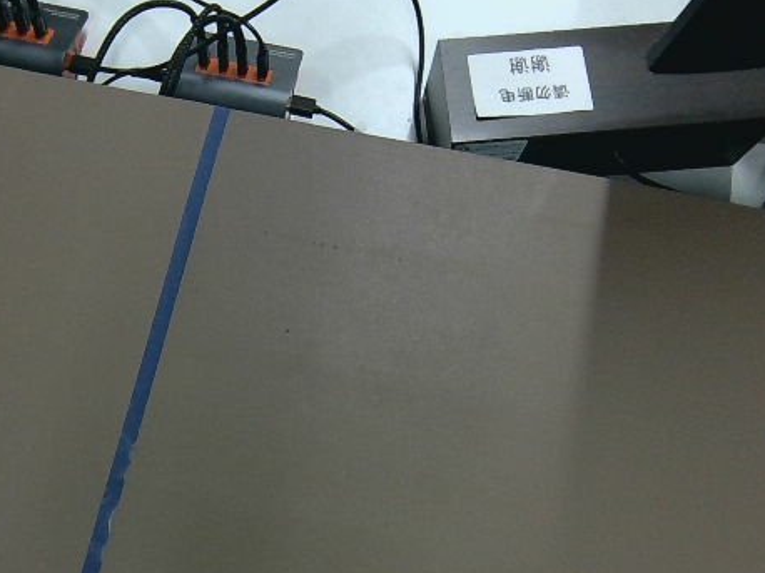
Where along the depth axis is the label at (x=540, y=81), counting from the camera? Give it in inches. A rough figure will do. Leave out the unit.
21
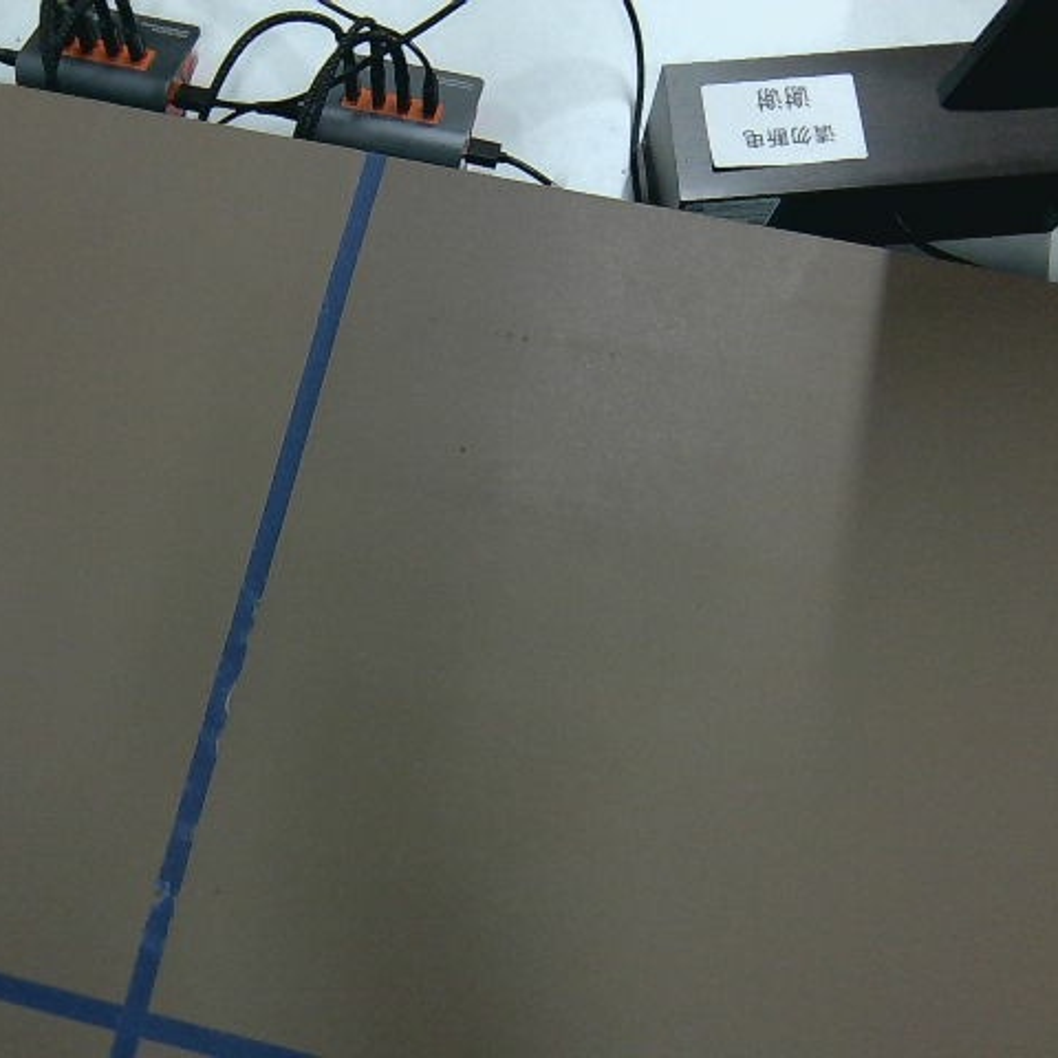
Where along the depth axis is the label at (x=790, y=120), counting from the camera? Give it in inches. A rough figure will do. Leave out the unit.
21
